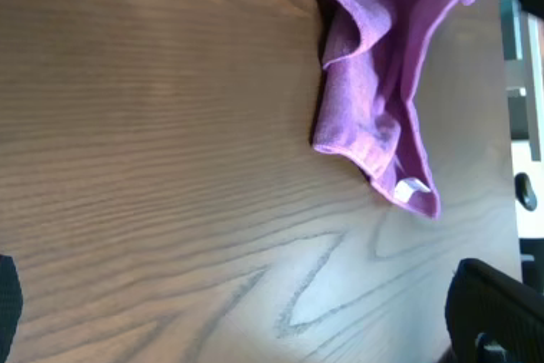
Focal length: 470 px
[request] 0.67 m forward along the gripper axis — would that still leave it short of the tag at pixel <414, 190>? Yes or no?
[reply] no
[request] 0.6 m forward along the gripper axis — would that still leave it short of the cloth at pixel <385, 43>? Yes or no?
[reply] no
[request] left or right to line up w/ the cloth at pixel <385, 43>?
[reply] The cloth at pixel <385, 43> lies to the gripper's right.
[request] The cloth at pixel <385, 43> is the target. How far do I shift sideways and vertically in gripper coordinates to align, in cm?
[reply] The in-plane displacement from the gripper axis to the cloth at pixel <385, 43> amounts to 14 cm to the right and 6 cm down.
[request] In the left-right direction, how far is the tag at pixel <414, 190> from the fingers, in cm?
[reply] The lateral move that lines the hand up with the tag at pixel <414, 190> is 18 cm to the right.
